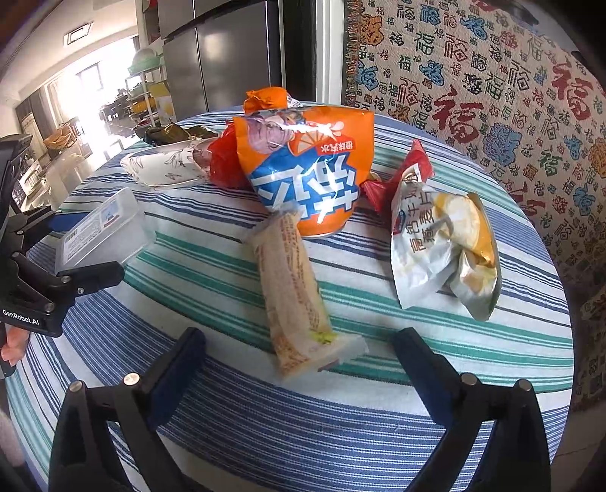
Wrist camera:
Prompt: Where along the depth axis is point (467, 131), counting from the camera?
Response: 354 millimetres.

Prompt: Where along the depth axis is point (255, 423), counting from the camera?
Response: 86 millimetres.

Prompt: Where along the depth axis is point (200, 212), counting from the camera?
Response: 169 millimetres.

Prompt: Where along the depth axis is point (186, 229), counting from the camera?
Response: 158 millimetres.

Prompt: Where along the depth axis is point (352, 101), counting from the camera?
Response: 483 millimetres.

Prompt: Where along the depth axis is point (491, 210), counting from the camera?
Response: 184 millimetres.

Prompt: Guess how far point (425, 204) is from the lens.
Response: 117 millimetres.

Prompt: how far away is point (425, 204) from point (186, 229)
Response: 161 millimetres.

